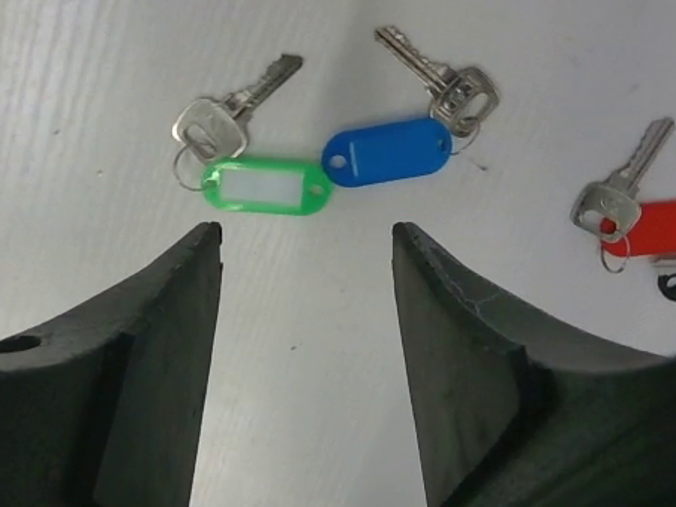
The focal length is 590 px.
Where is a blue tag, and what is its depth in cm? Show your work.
Location: (409, 149)
Opposite edges: (322, 163), (452, 141)
Apparent size = sqrt((452 - 322)^2 + (163 - 141)^2) = 132 px
Physical size ≈ 4.9 cm
Depth = focal length * physical size / apparent size = 590 * 4.9 / 132 = 21.9 cm
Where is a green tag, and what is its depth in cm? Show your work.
Location: (273, 186)
Opposite edges: (202, 182), (331, 189)
Apparent size = sqrt((331 - 202)^2 + (189 - 182)^2) = 129 px
Physical size ≈ 4.8 cm
Depth = focal length * physical size / apparent size = 590 * 4.8 / 129 = 22.0 cm
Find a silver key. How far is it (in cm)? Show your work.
Location: (459, 90)
Opposite edges: (380, 27), (486, 118)
Apparent size = sqrt((486 - 380)^2 + (118 - 27)^2) = 140 px
Physical size ≈ 5.2 cm
Depth = focal length * physical size / apparent size = 590 * 5.2 / 140 = 21.9 cm
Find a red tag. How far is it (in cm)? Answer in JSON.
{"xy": [672, 225], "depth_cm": 23.3}
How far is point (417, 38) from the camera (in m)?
0.206
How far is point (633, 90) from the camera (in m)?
0.217
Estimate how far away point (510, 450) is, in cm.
6.0
